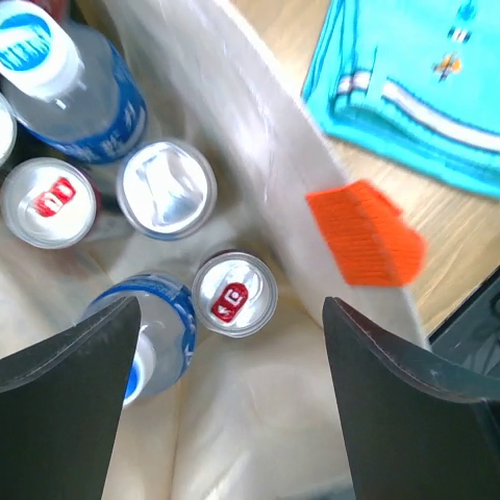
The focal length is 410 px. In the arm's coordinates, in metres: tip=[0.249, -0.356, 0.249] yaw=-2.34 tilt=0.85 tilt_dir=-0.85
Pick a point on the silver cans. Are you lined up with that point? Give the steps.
Silver cans: pixel (234, 295)
Going straight down, the gripper lands at: (223, 282)
Error right in the picture ≈ 0.006 m
Error up in the picture ≈ -0.008 m
Picture right, in the arm's axes = (cos(yaw), sin(yaw)) = (cos(-2.34), sin(-2.34)) = (-0.696, -0.718)
Picture up, in the arm's axes = (-sin(yaw), cos(yaw)) = (0.718, -0.696)
Move = error right × picture right + error up × picture up = 0.006 × (-0.696, -0.718) + (-0.008) × (0.718, -0.696) = (-0.010, 0.001) m
Target = tip + move = (0.249, -0.356) + (-0.010, 0.001) = (0.239, -0.355) m
Distance to move = √((-0.010)² + 0.001²) = 0.010 m
Lined up (within 0.02 m)? 0.010 < 0.02, so yes
